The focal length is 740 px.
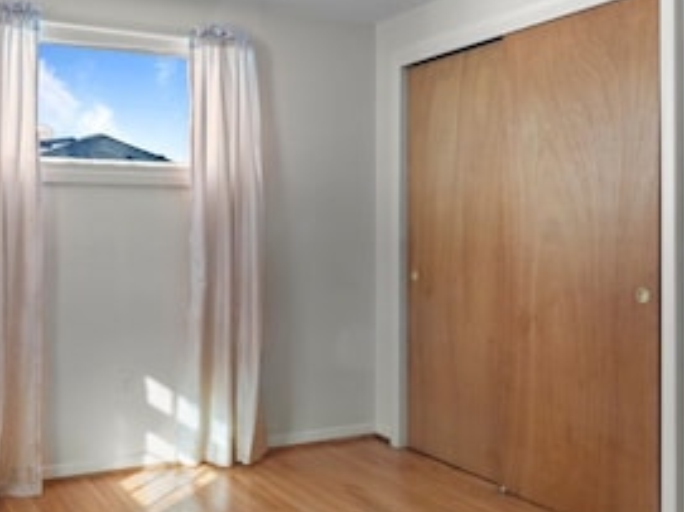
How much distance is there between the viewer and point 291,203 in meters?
4.05

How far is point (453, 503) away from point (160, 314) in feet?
5.27

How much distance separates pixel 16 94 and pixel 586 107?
2.41 metres

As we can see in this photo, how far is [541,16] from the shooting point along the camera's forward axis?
3284mm

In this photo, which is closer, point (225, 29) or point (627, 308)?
point (627, 308)

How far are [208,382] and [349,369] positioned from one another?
0.92 m

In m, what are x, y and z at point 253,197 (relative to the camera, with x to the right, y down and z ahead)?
(-0.46, -0.30, 3.74)

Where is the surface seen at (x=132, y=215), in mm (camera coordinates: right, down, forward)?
(-1038, -200, 3555)

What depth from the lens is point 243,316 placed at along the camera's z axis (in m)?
3.73

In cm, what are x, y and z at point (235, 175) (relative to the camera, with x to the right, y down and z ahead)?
(-55, -41, 371)

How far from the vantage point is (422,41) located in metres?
3.95

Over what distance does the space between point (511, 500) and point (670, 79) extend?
186 centimetres

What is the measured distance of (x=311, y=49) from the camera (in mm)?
4089

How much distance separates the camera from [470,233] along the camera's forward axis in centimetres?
373

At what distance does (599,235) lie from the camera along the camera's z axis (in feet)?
10.1

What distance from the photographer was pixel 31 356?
3.16 metres

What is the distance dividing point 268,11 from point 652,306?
237cm

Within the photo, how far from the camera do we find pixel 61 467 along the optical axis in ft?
11.1

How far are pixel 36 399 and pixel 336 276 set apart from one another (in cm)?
175
